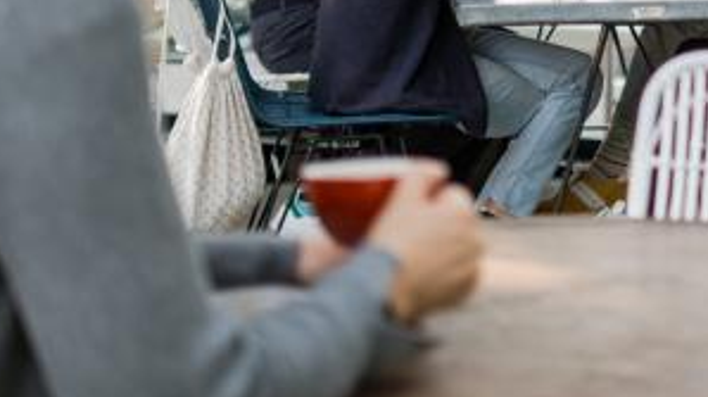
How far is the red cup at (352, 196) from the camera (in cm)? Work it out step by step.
Edges: (305, 165), (416, 165)
Physical size ≈ 8.3 cm
Size in pixels = 416 − 305 = 111 px
Focal length ≈ 2090 px
Depth = focal length × physical size / size in pixels = 2090 × 8.3 / 111 = 156.3 cm
